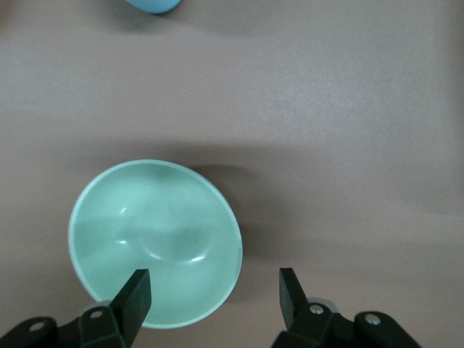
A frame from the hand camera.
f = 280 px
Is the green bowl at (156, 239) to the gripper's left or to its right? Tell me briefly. The green bowl at (156, 239) lies to the gripper's left.
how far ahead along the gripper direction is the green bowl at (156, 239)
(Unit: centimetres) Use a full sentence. The fingertips would come level with the green bowl at (156, 239) after a forward move of 10.0 centimetres.
